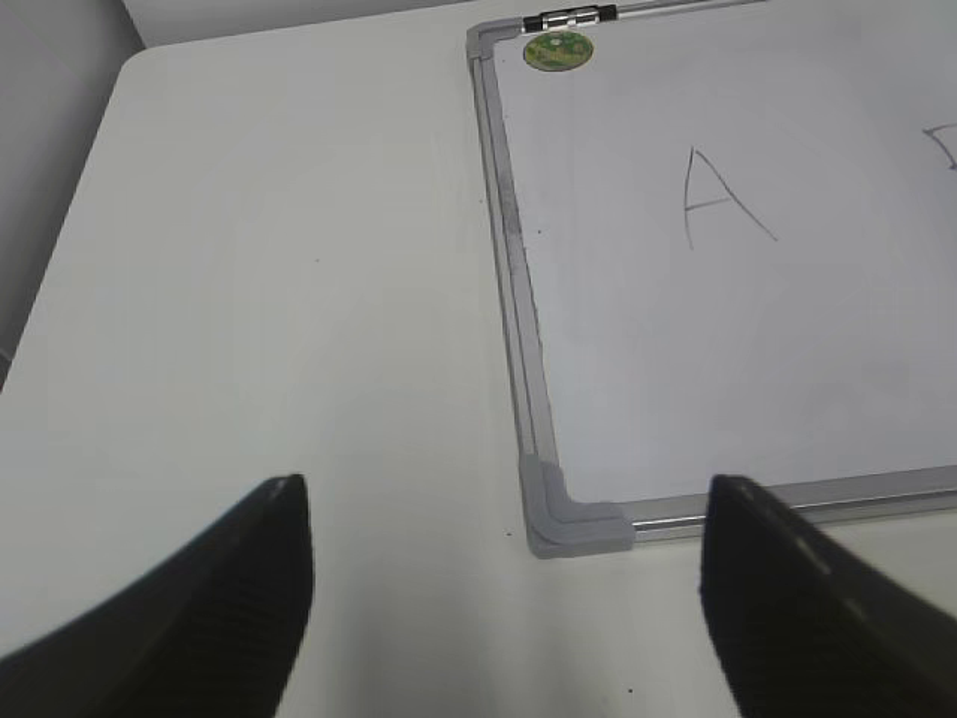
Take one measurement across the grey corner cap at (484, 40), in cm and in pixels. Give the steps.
True span ≈ 4.2 cm
Opposite edges: (466, 43), (518, 35)
Span in the image = sqrt((518 - 466)^2 + (43 - 35)^2) = 53 px
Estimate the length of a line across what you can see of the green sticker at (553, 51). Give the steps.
True span ≈ 5.2 cm
Opposite edges: (525, 51), (592, 51)
Span in the image = 592 - 525 = 67 px
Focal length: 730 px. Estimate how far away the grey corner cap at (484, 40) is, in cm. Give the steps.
Distance from the camera = focal length * true span / span in the image = 730 * 4.2 / 53 = 57.8 cm
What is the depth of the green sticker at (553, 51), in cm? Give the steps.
Distance from the camera = focal length * true span / span in the image = 730 * 5.2 / 67 = 56.7 cm
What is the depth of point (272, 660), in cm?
10.3
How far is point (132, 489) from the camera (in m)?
0.385
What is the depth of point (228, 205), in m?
0.517
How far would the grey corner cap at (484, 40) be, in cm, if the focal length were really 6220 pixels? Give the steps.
Distance from the camera = focal length * true span / span in the image = 6220 * 4.2 / 53 = 492.9 cm
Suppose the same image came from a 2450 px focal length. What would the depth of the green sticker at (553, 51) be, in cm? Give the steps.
Distance from the camera = focal length * true span / span in the image = 2450 * 5.2 / 67 = 190.1 cm
